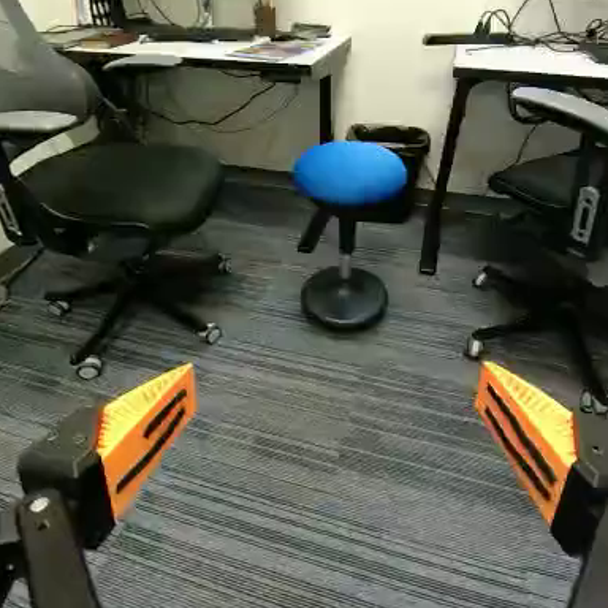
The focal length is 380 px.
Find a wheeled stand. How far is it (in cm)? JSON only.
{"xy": [561, 311], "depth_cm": 132.7}
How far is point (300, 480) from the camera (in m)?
0.969
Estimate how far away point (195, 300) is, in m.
1.485
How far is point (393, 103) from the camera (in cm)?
176.0
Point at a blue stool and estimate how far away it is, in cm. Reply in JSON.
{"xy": [347, 176], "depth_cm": 97.8}
